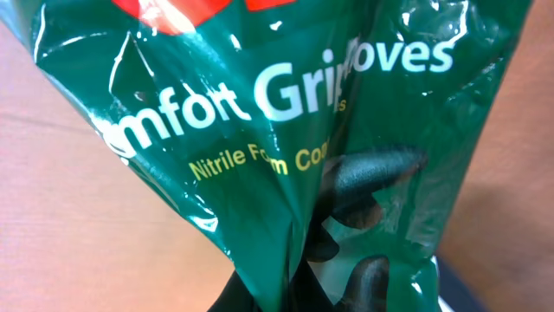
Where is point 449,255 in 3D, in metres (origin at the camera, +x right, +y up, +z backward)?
(0.137, -0.078, -0.217)

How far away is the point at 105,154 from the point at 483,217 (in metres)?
0.263

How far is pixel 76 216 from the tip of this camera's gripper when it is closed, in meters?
0.173

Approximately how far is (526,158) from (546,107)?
3.5 centimetres

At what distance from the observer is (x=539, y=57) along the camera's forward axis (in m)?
0.194

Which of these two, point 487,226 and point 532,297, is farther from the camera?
point 487,226

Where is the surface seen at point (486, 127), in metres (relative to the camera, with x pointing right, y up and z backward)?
(0.162, 0.021, -0.213)

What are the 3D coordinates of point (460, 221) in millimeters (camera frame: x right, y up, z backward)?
(144, -51, -215)

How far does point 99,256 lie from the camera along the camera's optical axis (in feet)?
0.758

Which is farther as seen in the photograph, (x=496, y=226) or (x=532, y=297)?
(x=496, y=226)

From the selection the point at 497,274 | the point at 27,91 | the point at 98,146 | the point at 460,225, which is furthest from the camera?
the point at 460,225

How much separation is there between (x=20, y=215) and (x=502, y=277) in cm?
32.3

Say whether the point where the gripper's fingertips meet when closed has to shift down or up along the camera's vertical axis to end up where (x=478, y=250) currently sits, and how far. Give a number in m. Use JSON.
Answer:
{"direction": "down", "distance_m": 0.034}

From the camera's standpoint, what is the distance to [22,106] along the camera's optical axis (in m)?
0.138

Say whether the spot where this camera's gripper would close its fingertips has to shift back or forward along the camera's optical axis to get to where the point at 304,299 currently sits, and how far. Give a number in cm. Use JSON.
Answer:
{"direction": "back", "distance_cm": 3.5}

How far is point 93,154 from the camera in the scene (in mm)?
169

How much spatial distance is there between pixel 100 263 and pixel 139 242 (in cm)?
3.9

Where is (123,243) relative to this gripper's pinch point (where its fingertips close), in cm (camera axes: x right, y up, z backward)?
(-12.5, -3.9, -13.6)

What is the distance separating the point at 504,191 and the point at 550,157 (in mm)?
34

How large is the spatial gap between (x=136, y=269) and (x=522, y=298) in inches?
11.68

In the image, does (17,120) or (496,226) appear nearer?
(17,120)

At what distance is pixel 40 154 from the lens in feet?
0.517

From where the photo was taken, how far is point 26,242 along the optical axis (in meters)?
0.197

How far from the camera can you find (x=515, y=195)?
19.1 cm

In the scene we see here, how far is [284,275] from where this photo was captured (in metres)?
0.064

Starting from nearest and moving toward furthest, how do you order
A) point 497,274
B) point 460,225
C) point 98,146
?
point 98,146 < point 497,274 < point 460,225

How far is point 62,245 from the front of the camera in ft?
0.693
